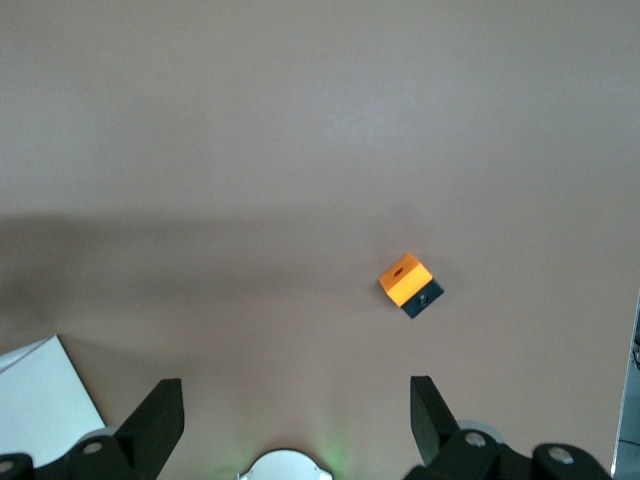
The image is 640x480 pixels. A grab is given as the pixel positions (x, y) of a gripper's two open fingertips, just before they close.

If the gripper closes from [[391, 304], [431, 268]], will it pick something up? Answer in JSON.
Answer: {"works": true}

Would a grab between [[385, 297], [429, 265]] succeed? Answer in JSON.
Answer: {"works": true}

